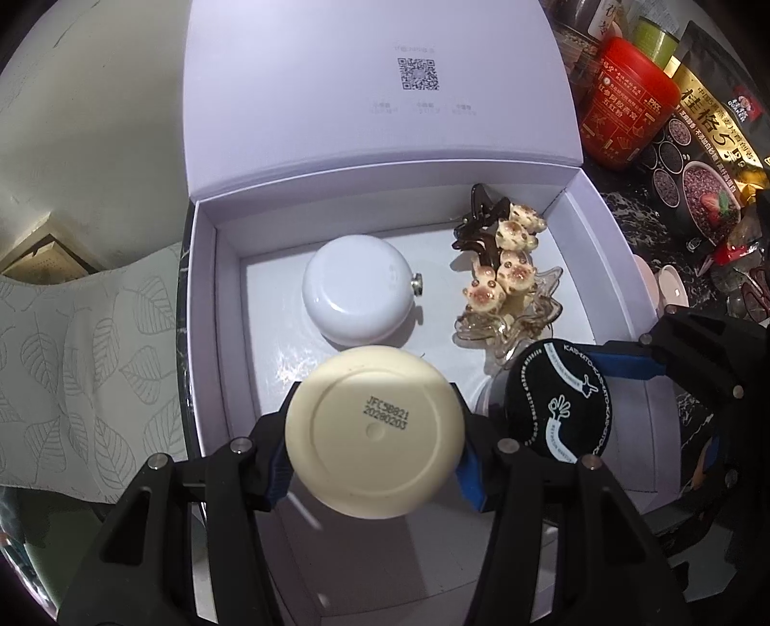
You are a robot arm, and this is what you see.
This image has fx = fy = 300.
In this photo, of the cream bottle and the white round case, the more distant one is the white round case.
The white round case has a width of 4.8 cm.
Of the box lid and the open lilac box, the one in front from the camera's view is the box lid.
